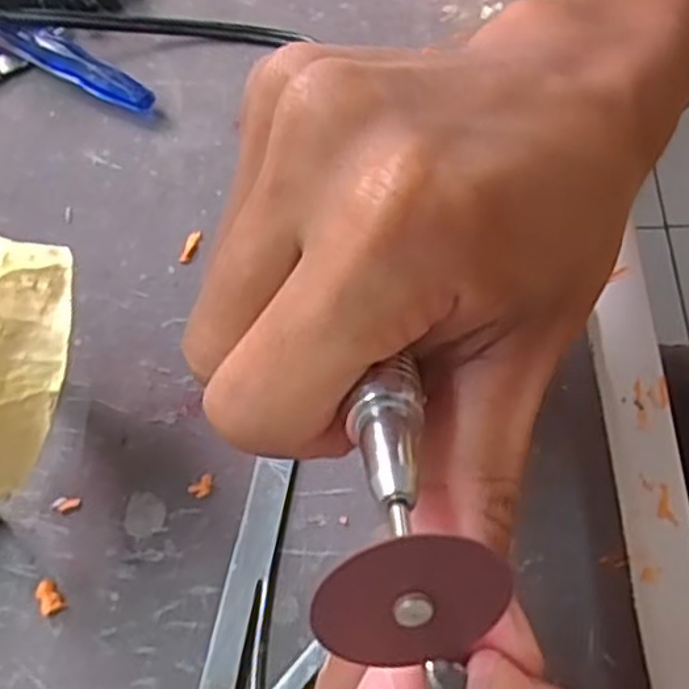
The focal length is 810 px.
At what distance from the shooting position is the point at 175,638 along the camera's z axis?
21.6 centimetres

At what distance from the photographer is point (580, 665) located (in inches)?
8.08

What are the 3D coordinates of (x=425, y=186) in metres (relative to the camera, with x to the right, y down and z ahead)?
(0.013, -0.025, 0.124)

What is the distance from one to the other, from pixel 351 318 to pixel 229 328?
3.0cm

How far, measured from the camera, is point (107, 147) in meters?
0.269

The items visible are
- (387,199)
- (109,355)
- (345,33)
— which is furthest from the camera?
(345,33)

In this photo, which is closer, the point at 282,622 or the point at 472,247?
the point at 472,247

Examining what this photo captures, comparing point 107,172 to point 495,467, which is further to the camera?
point 107,172

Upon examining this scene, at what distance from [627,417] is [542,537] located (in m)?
0.044

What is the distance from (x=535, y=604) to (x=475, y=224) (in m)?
0.121

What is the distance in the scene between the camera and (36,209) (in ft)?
0.862

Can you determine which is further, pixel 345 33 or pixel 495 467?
pixel 345 33

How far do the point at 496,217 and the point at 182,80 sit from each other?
0.182 m

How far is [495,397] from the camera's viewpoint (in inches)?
5.89

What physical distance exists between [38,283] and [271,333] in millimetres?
63

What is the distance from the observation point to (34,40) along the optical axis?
276 mm

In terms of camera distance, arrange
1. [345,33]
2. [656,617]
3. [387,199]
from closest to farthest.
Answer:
[387,199]
[656,617]
[345,33]

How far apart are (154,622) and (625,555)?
11.9cm

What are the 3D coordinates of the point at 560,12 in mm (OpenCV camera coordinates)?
(55, -85, 193)

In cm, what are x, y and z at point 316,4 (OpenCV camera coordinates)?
(-1.0, -12.6, 29.0)

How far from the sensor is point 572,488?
22.2 centimetres

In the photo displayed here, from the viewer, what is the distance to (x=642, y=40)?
196 millimetres

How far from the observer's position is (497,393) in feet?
0.491
